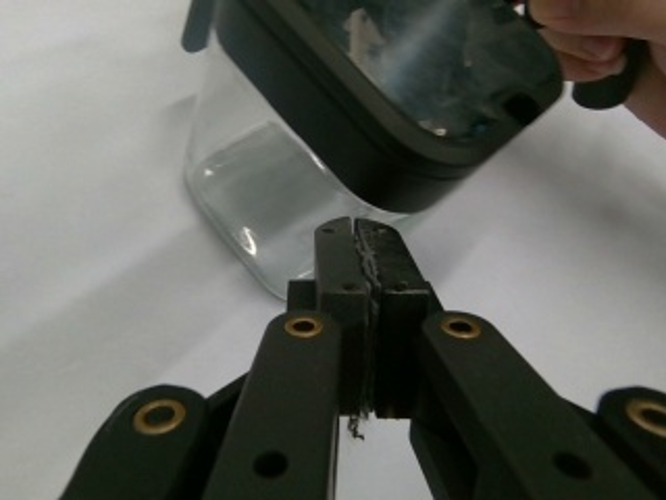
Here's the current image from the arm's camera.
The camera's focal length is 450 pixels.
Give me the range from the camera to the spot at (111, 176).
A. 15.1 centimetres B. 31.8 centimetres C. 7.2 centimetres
A
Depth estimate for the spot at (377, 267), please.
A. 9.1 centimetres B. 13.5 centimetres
A
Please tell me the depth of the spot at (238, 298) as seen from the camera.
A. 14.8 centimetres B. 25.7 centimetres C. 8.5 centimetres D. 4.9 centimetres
A
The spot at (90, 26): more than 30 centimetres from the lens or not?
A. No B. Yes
A
